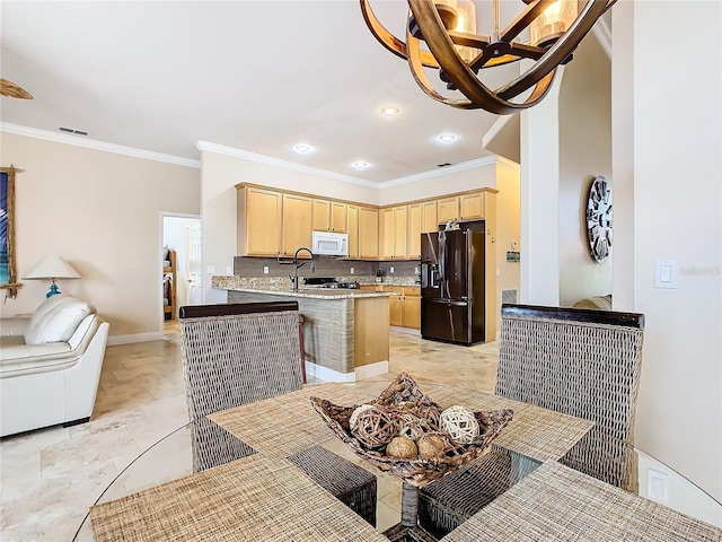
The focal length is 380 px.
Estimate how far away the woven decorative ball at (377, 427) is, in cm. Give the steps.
Opposite edges: (350, 427), (397, 427)
True size ≈ 9.2 cm
Size in pixels = 397 - 350 = 47 px
Depth = focal length · true size / size in pixels = 380 · 9.2 / 47 = 74.4 cm
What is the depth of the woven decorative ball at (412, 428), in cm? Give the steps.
Opposite edges: (398, 432), (426, 432)
True size ≈ 5.6 cm
Size in pixels = 426 - 398 = 28 px
Depth = focal length · true size / size in pixels = 380 · 5.6 / 28 = 76.0 cm
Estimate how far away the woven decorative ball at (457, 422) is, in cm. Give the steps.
Opposite edges: (439, 424), (479, 424)
True size ≈ 8.4 cm
Size in pixels = 479 - 439 = 40 px
Depth = focal length · true size / size in pixels = 380 · 8.4 / 40 = 79.8 cm
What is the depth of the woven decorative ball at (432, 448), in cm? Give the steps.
Opposite edges: (417, 446), (445, 446)
True size ≈ 5.3 cm
Size in pixels = 445 - 417 = 28 px
Depth = focal length · true size / size in pixels = 380 · 5.3 / 28 = 71.9 cm
